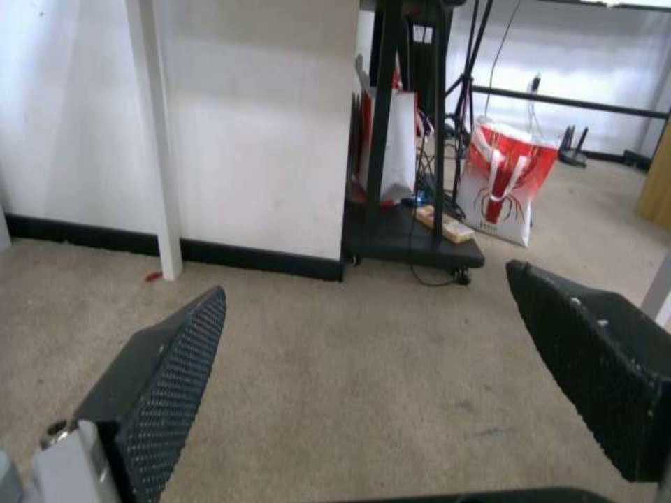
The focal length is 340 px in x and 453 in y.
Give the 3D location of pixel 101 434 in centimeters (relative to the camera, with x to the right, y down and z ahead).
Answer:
(-4.6, 2.6, 6.6)

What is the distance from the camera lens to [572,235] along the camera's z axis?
1.416 metres

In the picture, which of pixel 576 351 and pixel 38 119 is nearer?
pixel 576 351

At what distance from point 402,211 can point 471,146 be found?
36.0 cm

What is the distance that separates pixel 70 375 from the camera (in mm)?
598

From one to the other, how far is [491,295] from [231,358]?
27.83 inches

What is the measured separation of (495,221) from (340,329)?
782 millimetres

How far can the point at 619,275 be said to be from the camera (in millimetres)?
1180

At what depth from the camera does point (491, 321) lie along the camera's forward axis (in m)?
0.862

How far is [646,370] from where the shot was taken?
6.6 centimetres

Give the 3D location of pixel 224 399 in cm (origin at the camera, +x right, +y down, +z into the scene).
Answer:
(-19.5, 18.7, 59.4)

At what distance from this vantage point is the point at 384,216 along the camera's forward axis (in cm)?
108.4

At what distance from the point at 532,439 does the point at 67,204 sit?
1139mm

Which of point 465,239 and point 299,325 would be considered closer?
point 299,325

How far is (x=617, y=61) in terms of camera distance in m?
2.546

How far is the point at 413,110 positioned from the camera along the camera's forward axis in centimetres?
101.0

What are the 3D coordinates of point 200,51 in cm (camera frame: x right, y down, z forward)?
(-29.9, -34.0, 74.0)

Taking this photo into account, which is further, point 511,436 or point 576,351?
point 511,436

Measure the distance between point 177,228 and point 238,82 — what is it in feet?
1.015

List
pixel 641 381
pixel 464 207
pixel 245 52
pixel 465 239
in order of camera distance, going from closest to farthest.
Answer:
1. pixel 641 381
2. pixel 245 52
3. pixel 465 239
4. pixel 464 207

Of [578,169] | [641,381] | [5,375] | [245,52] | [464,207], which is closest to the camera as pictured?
[641,381]

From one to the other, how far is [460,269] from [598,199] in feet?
4.715

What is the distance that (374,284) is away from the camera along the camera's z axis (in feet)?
3.050
